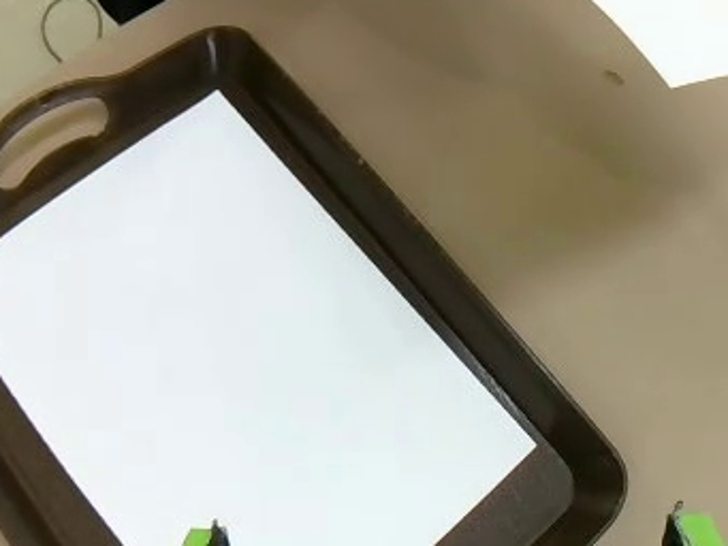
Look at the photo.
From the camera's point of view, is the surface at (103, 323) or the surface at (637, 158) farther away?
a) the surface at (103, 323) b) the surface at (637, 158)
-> b
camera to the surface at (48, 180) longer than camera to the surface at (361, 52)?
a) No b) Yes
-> a
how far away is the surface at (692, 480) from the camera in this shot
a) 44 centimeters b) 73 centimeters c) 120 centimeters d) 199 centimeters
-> a
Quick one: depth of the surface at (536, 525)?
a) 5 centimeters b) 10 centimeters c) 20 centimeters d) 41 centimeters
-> d
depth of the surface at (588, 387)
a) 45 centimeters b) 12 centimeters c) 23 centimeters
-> a
